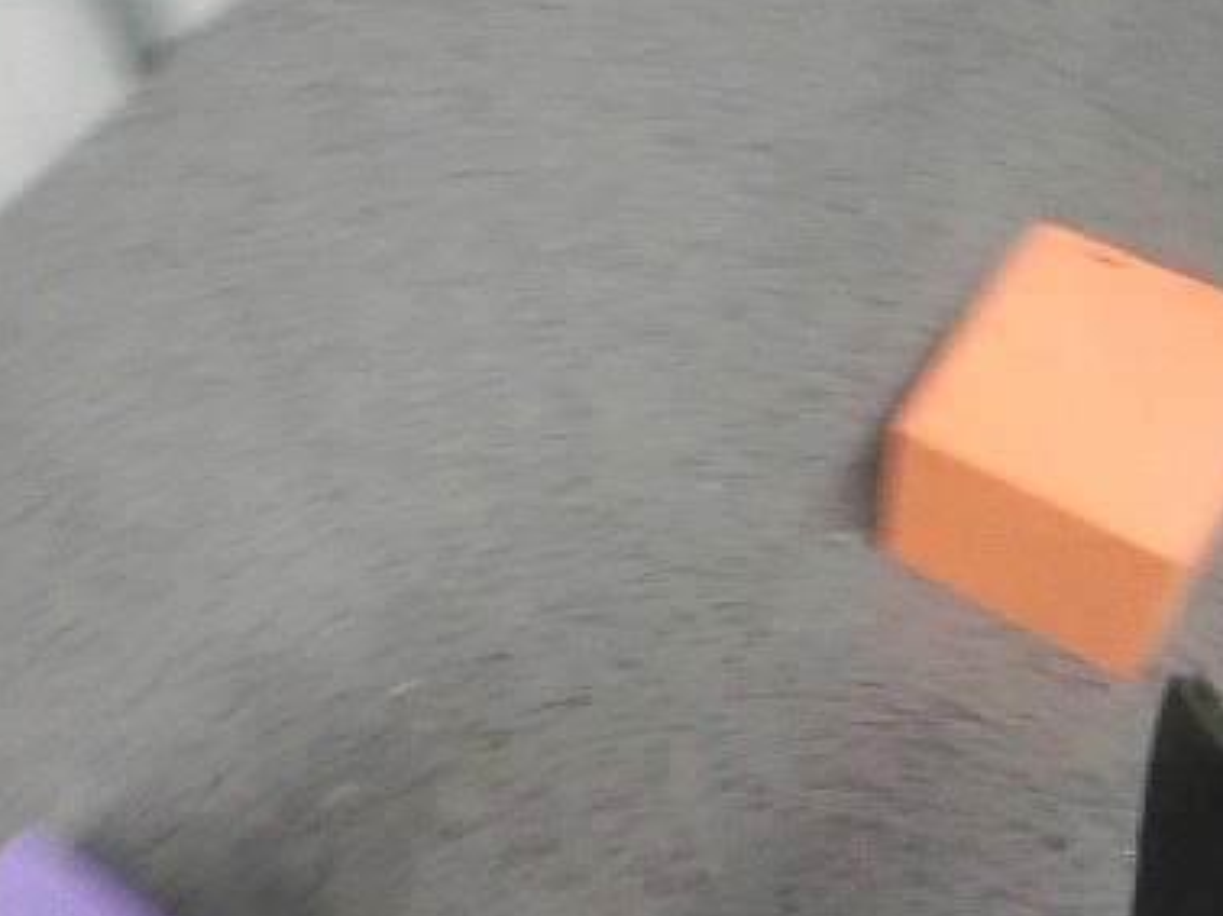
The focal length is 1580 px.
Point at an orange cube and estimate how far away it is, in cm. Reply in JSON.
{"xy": [1075, 445], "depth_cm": 30.9}
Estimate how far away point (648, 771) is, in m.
0.352
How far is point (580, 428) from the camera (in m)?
0.401
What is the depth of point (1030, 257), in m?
0.335
